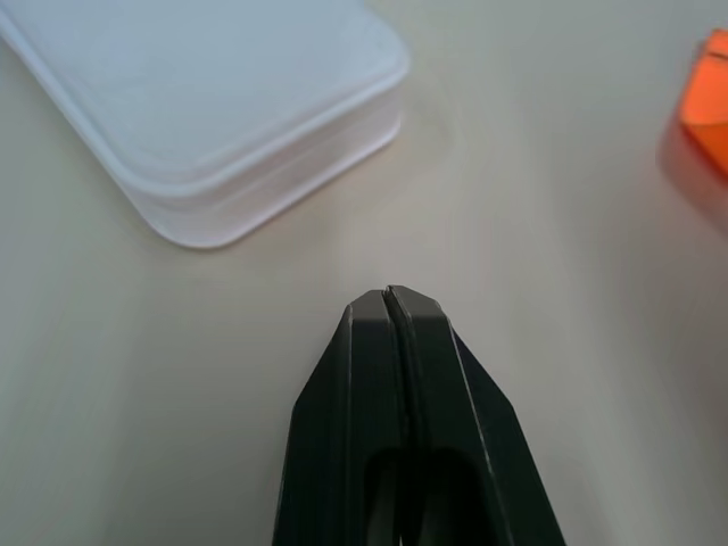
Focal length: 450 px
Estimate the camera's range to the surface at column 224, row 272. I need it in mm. 110 mm
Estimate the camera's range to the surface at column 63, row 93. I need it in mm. 100 mm
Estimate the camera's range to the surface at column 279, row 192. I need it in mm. 112 mm
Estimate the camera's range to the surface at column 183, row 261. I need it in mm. 110 mm
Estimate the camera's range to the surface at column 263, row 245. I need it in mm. 114 mm
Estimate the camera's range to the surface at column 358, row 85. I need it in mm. 107 mm
